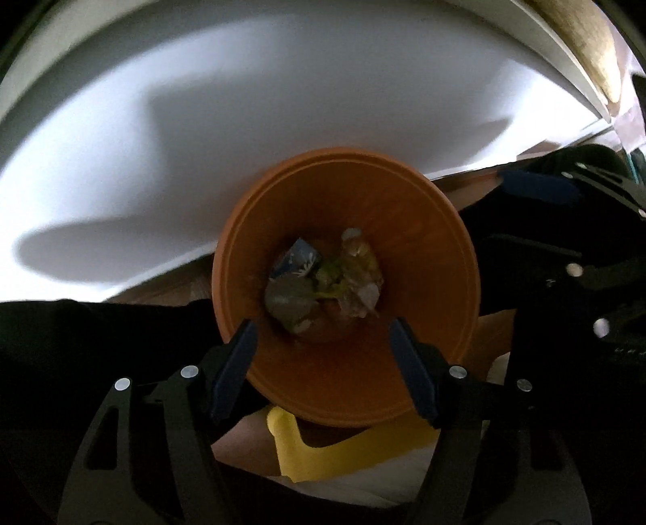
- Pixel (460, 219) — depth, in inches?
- 8.7in
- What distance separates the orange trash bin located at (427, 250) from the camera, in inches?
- 10.8in
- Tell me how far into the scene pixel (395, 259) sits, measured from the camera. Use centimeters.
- 32.6cm
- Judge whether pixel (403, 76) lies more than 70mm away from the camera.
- yes
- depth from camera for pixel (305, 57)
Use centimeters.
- 8.6cm
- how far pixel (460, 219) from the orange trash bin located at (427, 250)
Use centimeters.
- 6.2cm
